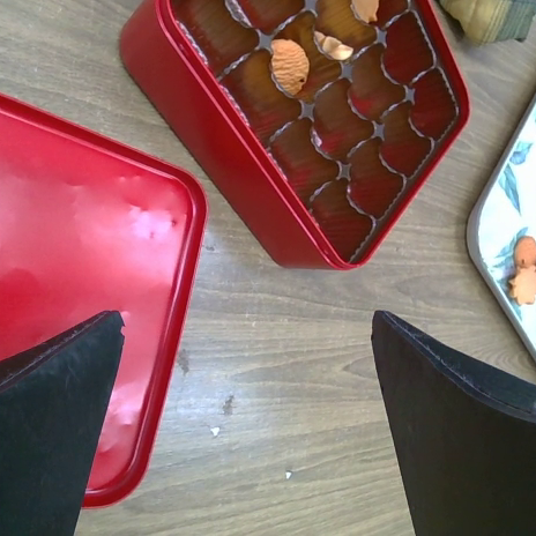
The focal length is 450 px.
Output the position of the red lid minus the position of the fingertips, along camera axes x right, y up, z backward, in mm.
[-107, 38, -73]
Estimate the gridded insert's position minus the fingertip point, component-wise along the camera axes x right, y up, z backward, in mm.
[65, 100, -151]
